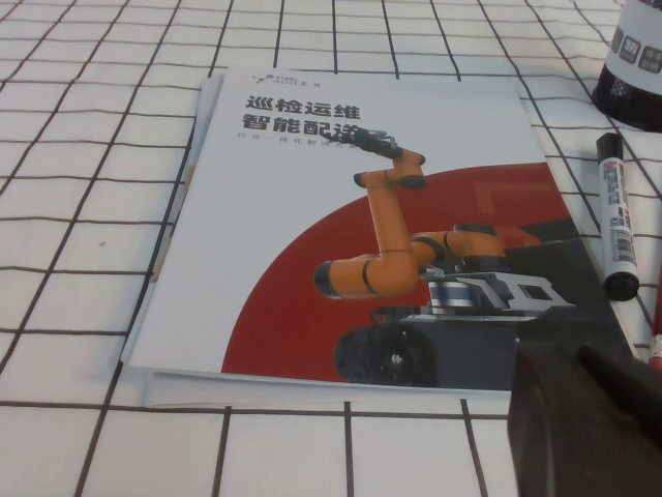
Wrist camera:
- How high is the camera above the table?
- 0.209 metres
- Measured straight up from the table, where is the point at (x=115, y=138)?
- 0.000 metres
